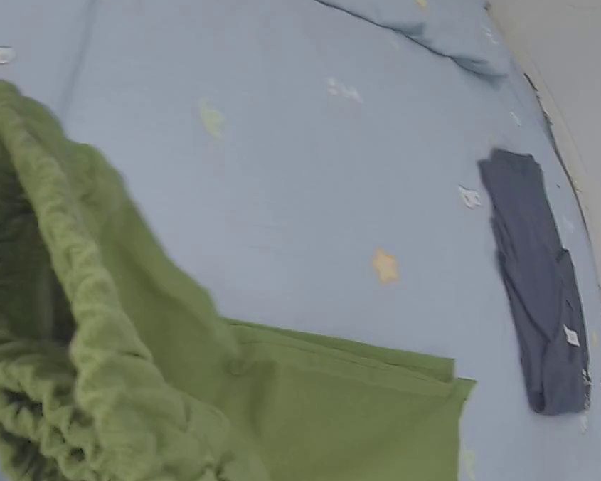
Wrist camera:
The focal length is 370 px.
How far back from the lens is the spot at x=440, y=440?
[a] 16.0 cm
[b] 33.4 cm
b
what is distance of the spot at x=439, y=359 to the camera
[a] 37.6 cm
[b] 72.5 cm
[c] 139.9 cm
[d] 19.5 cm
a
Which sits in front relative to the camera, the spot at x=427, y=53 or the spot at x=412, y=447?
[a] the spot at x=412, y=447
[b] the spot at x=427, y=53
a
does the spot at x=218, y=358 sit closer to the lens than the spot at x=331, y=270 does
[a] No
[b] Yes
b
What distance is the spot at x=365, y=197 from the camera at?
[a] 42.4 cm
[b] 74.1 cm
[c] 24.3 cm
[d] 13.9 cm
a
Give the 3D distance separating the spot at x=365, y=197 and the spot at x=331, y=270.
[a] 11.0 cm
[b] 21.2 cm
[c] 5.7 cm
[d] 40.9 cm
a
